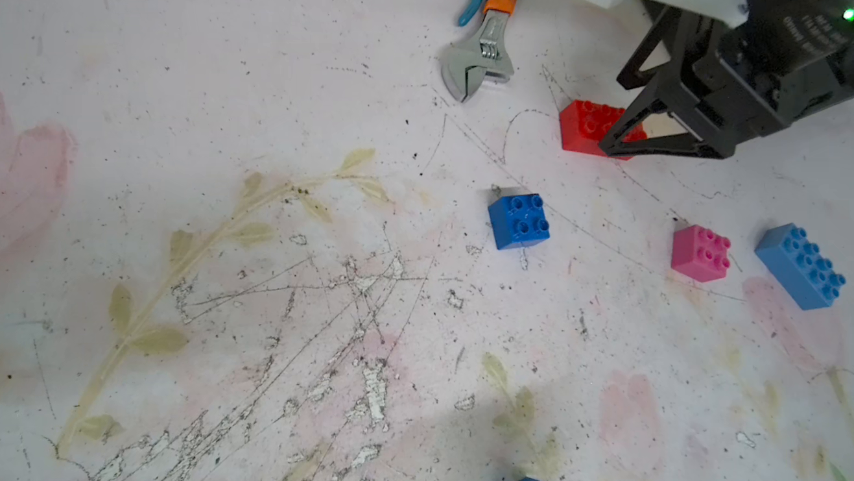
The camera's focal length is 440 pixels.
Which way, right or left in the image, would the blue square brick located at column 517, row 213 be shoved if the pink brick located at column 698, row 258 were pushed straight into it?
left

If the pink brick located at column 698, row 258 were nudged slightly to the right from the camera's view, would the pink brick located at column 698, row 258 and the blue square brick located at column 517, row 213 end up closer together or further apart?
further apart

